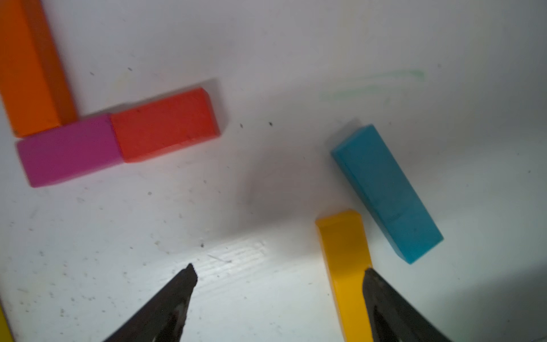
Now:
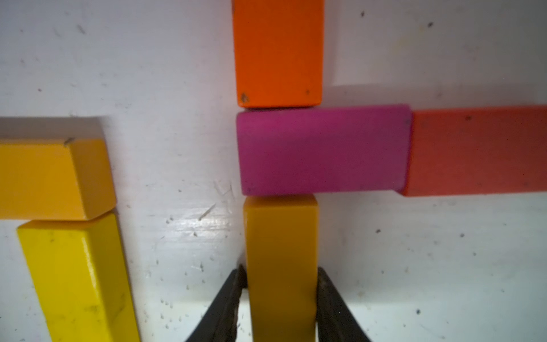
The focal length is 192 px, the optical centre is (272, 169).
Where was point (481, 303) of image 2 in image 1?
[242, 227]
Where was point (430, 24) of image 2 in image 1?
[129, 69]
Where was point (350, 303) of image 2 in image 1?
[152, 253]
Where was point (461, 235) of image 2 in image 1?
[204, 181]
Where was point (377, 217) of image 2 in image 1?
[146, 184]
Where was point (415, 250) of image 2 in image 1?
[180, 200]
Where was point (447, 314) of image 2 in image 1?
[224, 242]
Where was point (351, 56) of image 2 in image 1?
[91, 96]
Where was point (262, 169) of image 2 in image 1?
[37, 169]
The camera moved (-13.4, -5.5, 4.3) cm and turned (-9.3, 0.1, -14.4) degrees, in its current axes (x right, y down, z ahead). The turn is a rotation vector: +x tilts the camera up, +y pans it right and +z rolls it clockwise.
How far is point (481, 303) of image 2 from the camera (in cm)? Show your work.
Same point in image 1: (242, 227)
Lens distortion: small, but non-square pixels can throw off triangulation
Depth: about 9.7 cm
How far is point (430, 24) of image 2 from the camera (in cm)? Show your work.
Same point in image 1: (129, 69)
Lens distortion: small, but non-square pixels can throw off triangulation
Depth: about 7.0 cm
